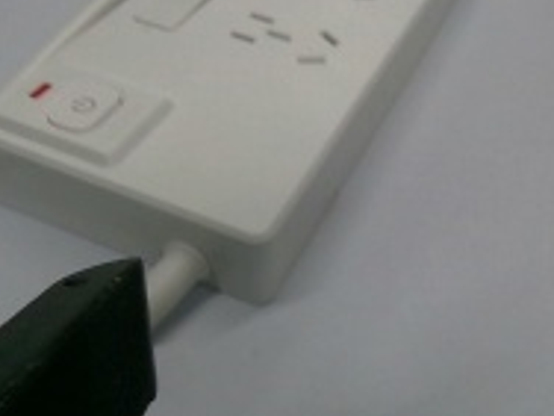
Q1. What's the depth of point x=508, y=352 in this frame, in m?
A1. Around 0.153 metres

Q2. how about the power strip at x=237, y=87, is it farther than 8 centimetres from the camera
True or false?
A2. True

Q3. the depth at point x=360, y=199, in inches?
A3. Around 7.5 inches

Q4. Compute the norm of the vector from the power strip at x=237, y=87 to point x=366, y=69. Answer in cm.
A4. Around 4.0 centimetres

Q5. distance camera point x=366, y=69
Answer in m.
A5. Around 0.193 metres

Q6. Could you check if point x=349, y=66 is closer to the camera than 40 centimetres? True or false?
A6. True

